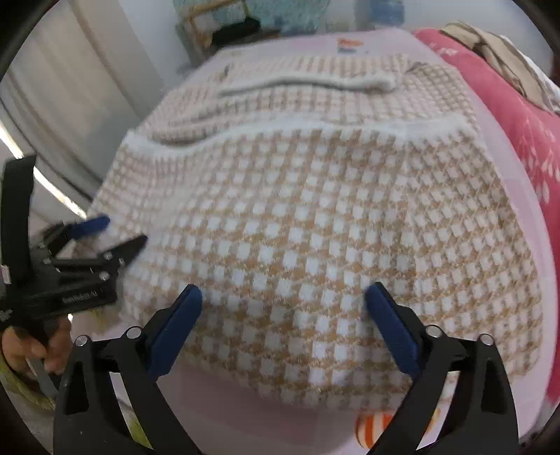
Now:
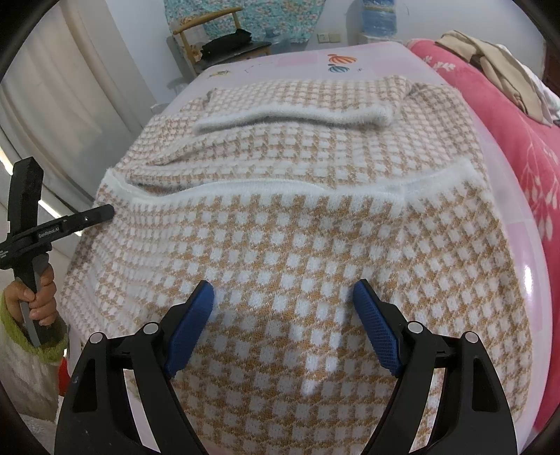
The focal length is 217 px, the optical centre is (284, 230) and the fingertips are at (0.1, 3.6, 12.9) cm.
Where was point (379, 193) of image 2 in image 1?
[384, 129]
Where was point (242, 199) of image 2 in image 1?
[265, 134]
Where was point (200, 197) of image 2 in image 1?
[226, 137]
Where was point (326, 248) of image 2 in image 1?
[340, 174]
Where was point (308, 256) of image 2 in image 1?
[324, 179]
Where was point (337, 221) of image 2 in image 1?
[350, 150]
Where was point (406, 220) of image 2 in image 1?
[409, 154]
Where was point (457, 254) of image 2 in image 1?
[457, 189]
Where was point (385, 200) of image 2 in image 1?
[389, 134]
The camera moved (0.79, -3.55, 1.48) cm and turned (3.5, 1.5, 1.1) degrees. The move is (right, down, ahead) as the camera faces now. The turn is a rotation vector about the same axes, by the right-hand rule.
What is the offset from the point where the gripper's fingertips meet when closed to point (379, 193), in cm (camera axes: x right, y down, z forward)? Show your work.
Same point in image 1: (384, 129)
Lens distortion: too large to triangulate
Estimated depth ≈ 11.4 cm
Right of the camera ≈ 5.4 cm
Down from the camera ≈ -2.1 cm
Offset = (right, down, depth) − fingertips = (5.4, -2.1, 11.4) − (0.1, 3.6, 12.9) = (5.3, -5.7, -1.5) cm
Between the fingers? no
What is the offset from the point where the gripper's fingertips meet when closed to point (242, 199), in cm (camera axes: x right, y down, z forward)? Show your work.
Same point in image 1: (265, 134)
Lens distortion: too large to triangulate
Estimated depth ≈ 12.9 cm
Right of the camera = (x − centre x) × depth ÷ focal length = (242 − 284) × 12.9 ÷ 217 = -2.5 cm
Down from the camera = (y − centre y) × depth ÷ focal length = (199 − 230) × 12.9 ÷ 217 = -1.8 cm
Offset = (right, down, depth) − fingertips = (-2.5, -1.8, 12.9) − (0.1, 3.6, 12.9) = (-2.6, -5.4, 0.0) cm
Between the fingers? no
